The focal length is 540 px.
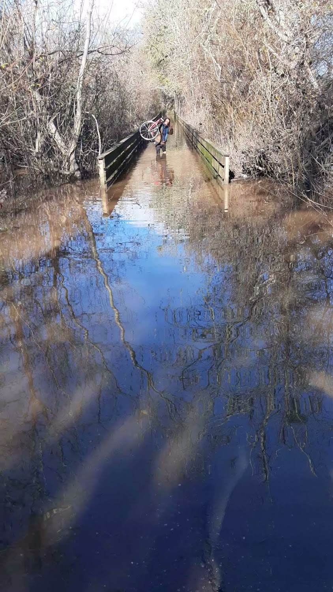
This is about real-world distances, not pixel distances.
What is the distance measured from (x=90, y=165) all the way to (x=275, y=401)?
539 inches

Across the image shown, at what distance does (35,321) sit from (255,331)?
2.21 meters

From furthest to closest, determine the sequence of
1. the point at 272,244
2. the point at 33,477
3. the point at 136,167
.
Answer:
the point at 136,167 > the point at 272,244 > the point at 33,477

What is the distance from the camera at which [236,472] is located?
3242 mm

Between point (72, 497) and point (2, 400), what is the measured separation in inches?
49.1

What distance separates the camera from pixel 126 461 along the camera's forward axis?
3.37 metres

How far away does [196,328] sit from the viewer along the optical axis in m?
5.18

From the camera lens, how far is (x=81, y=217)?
33.8 ft

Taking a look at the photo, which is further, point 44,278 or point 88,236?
point 88,236

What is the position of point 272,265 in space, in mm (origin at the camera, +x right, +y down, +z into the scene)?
(1396, -410, 7109)

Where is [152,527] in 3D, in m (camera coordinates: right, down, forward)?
(-0.07, 1.23, 2.87)

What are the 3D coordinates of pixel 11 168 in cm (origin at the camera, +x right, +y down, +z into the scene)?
(-383, -315, 1329)

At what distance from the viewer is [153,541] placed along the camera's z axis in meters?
2.78

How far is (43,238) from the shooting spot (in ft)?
28.9

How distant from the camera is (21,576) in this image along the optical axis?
2619mm

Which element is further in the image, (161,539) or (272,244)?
(272,244)

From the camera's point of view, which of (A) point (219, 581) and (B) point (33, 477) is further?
(B) point (33, 477)

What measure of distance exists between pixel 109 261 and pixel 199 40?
11312mm

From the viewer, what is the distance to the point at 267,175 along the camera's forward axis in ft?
44.8

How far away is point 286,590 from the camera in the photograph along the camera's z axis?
2502 mm

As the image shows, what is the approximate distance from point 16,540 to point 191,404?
5.13 feet

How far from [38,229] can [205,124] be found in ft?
45.8

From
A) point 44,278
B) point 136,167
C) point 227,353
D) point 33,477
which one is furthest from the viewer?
point 136,167
